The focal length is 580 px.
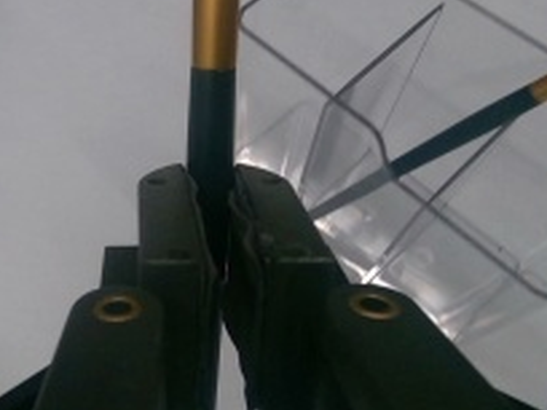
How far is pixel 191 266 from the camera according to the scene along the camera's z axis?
69 mm

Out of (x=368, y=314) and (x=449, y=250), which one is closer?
(x=368, y=314)

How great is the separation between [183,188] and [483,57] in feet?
0.536

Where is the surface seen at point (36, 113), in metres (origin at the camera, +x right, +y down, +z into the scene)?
(-0.123, -0.047, 0.285)

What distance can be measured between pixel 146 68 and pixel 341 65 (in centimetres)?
11.3

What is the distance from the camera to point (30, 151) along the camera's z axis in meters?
0.276

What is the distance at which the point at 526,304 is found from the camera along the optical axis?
0.187 meters

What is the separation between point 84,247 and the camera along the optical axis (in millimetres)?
259

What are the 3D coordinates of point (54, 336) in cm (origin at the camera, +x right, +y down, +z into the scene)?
(-9.4, 5.7, 24.1)

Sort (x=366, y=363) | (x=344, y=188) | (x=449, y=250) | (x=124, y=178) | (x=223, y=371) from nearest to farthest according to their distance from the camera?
(x=366, y=363) < (x=449, y=250) < (x=344, y=188) < (x=223, y=371) < (x=124, y=178)

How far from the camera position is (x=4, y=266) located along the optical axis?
25.0cm

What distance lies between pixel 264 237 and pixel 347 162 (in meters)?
0.130

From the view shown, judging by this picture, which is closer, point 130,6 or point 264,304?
point 264,304

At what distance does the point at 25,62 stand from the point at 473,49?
8.64 inches

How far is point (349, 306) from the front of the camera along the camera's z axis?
69 mm

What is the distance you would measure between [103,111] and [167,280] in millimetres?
240

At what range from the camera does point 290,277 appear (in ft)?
0.238

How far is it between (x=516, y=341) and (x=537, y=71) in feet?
0.381

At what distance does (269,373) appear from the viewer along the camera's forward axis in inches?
3.05

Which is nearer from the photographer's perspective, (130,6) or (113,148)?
(113,148)

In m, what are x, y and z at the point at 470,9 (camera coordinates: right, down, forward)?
(0.064, -0.065, 0.206)

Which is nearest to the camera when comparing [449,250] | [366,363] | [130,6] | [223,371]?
[366,363]

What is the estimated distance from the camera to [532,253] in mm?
283
